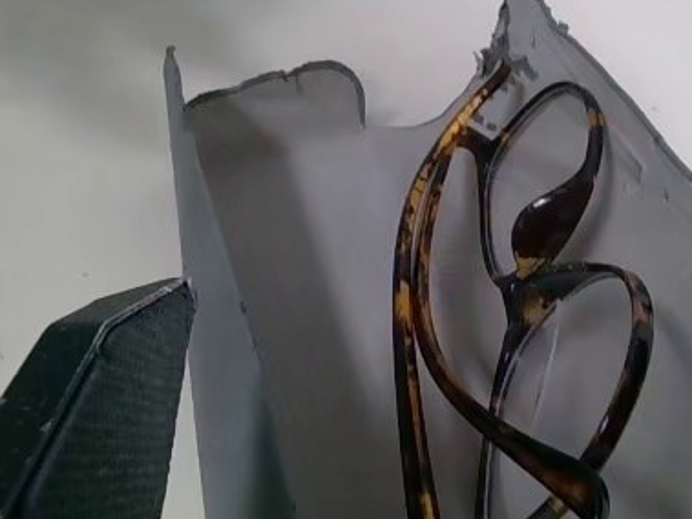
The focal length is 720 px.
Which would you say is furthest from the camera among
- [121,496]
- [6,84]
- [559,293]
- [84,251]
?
[6,84]

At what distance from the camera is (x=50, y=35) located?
28.4 cm

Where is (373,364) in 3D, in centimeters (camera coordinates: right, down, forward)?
(0.7, 2.3, 16.1)

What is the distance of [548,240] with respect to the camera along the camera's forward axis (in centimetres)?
15.7

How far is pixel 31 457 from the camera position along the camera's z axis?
0.201 ft

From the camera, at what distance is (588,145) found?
6.80 inches

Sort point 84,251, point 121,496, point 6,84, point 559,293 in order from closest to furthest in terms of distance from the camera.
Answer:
point 121,496 → point 559,293 → point 84,251 → point 6,84

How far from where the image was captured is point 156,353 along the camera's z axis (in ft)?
0.288

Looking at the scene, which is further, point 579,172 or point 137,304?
point 579,172

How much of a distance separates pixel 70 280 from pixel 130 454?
0.392 ft

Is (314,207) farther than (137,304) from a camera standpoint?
Yes

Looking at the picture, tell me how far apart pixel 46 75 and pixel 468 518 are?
0.709 ft

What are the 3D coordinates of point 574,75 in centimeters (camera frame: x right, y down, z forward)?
(6.3, -5.0, 19.5)

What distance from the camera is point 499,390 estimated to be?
0.149 meters

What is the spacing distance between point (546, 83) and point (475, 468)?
109 millimetres

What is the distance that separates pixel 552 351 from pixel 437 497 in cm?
4.0

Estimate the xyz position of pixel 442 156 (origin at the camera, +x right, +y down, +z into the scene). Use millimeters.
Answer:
(26, -27, 187)

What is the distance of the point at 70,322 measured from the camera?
78 millimetres

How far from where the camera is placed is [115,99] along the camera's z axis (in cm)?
24.6

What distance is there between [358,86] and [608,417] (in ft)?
0.444

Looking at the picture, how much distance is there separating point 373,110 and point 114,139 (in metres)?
0.082

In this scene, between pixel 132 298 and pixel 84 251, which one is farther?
pixel 84 251

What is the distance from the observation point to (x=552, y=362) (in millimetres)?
148
